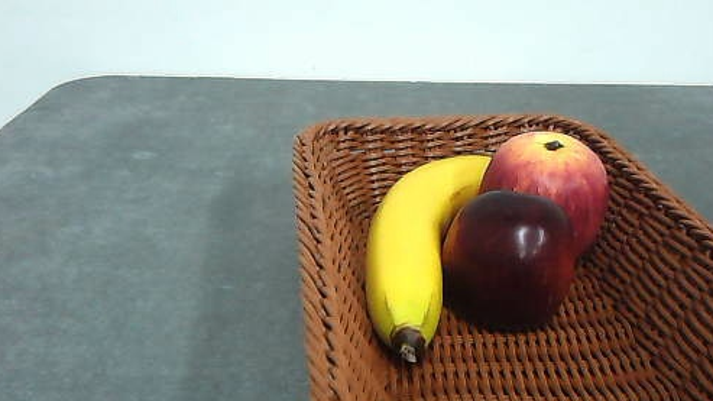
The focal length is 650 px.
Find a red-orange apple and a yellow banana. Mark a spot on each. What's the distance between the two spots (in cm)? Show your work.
Red-orange apple: pixel (553, 175), depth ≈ 33.7 cm
Yellow banana: pixel (405, 246), depth ≈ 31.8 cm
Difference in the image plane ≈ 8.5 cm
Depth difference = 33.7 − 31.8 = 1.9 cm
Total distance = √(difference in the image plane² + depth difference²) = √(8.5² + 1.9²) = 8.7 cm
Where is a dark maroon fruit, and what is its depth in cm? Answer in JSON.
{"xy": [509, 258], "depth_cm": 30.1}
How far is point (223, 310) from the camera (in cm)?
35.6
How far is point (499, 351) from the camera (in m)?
0.32
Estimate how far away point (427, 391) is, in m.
0.29
